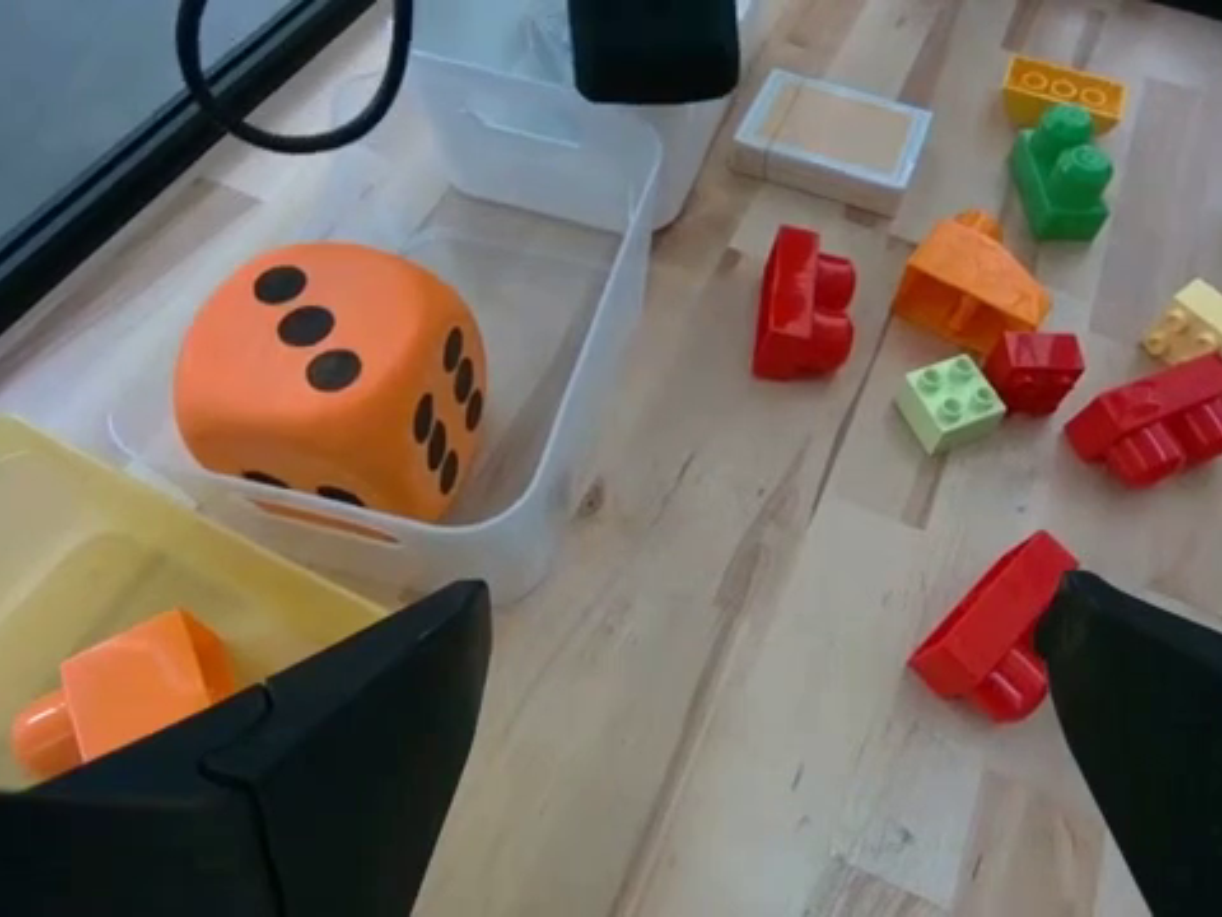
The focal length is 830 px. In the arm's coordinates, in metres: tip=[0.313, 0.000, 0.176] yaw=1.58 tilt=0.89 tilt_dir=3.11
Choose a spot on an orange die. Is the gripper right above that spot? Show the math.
Orange die: at (327, 378)
Spot straight below the gripper: (696, 818)
Gap right in the picture ≈ -0.119 m
Gap up in the picture ≈ 0.115 m
Picture right, in the arm's axes = (cos(yaw), sin(yaw)) = (cos(1.58), sin(1.58)) = (-0.009, 1.000)
Picture up, in the arm's axes = (-sin(yaw), cos(yaw)) = (-1.000, -0.009)
Move = gap right × picture right + gap up × picture up = -0.119 × (-0.009, 1.000) + 0.115 × (-1.000, -0.009) = (-0.114, -0.120) m
Target = tip + move = (0.313, 0.000) + (-0.114, -0.120) = (0.199, -0.120) m
Length of the move = √((-0.114)² + (-0.120)²) = 0.166 m
Lined up (within 0.02 m)? 0.166 ≥ 0.02, so no
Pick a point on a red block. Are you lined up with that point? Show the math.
Red block: at (999, 620)
Spot straight below the gripper: (696, 818)
Gap right in the picture ≈ 0.103 m
Gap up in the picture ≈ 0.059 m
Picture right, in the arm's axes = (cos(yaw), sin(yaw)) = (cos(1.58), sin(1.58)) = (-0.009, 1.000)
Picture up, in the arm's axes = (-sin(yaw), cos(yaw)) = (-1.000, -0.009)
Move = gap right × picture right + gap up × picture up = 0.103 × (-0.009, 1.000) + 0.059 × (-1.000, -0.009) = (-0.060, 0.102) m
Target = tip + move = (0.313, 0.000) + (-0.060, 0.102) = (0.253, 0.102) m
Length of the move = √((-0.060)² + 0.102²) = 0.118 m
Lined up (within 0.02 m)? 0.118 ≥ 0.02, so no
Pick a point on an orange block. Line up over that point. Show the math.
Orange block: at (123, 694)
Spot straight below the gripper: (696, 818)
Gap right in the picture ≈ -0.183 m
Gap up in the picture ≈ 0.031 m
Picture right, in the arm's axes = (cos(yaw), sin(yaw)) = (cos(1.58), sin(1.58)) = (-0.009, 1.000)
Picture up, in the arm's axes = (-sin(yaw), cos(yaw)) = (-1.000, -0.009)
Move = gap right × picture right + gap up × picture up = -0.183 × (-0.009, 1.000) + 0.031 × (-1.000, -0.009) = (-0.029, -0.183) m
Target = tip + move = (0.313, 0.000) + (-0.029, -0.183) = (0.284, -0.183) m
Length of the move = √((-0.029)² + (-0.183)²) = 0.185 m
Lined up before moving (within 0.02 m)? 0.185 ≥ 0.02, so no
